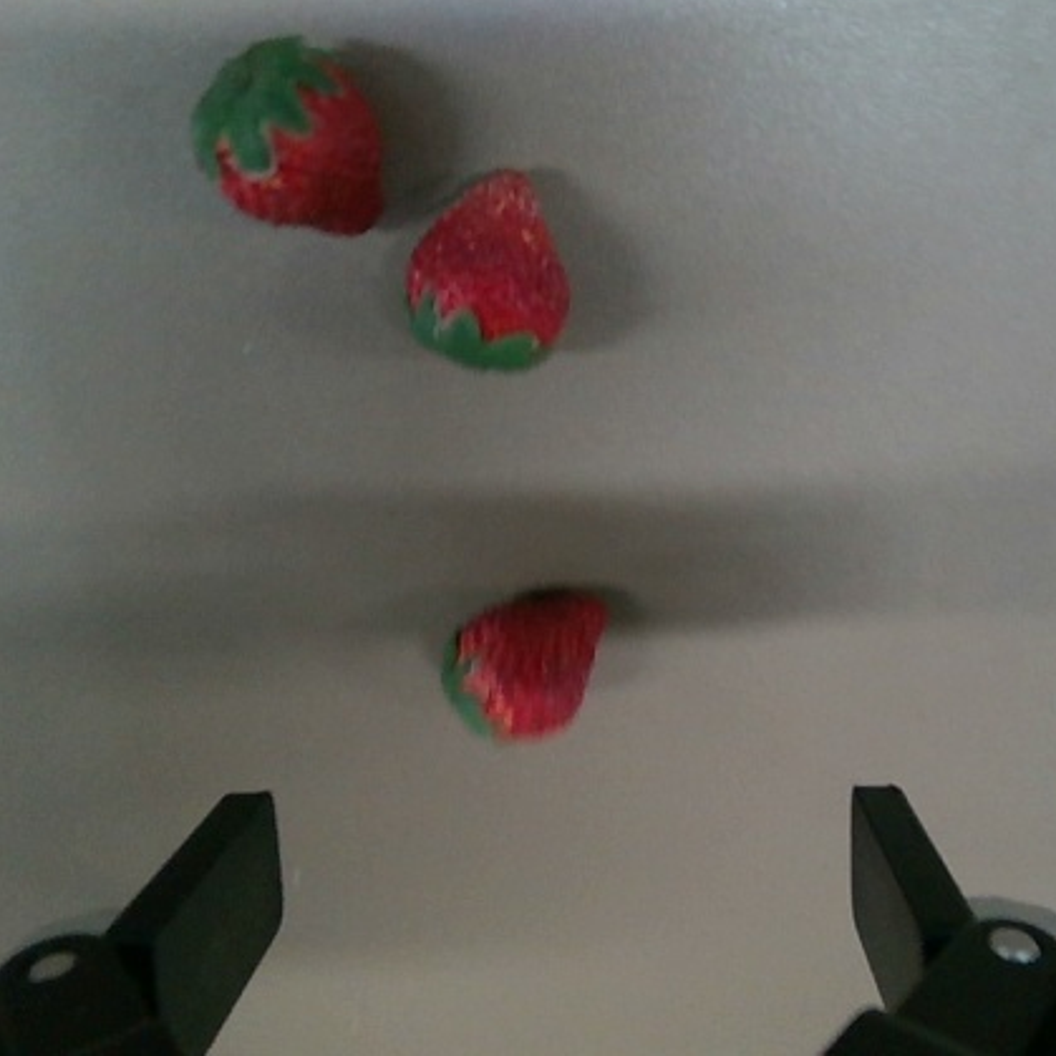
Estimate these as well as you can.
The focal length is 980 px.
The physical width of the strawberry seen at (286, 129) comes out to three centimetres.
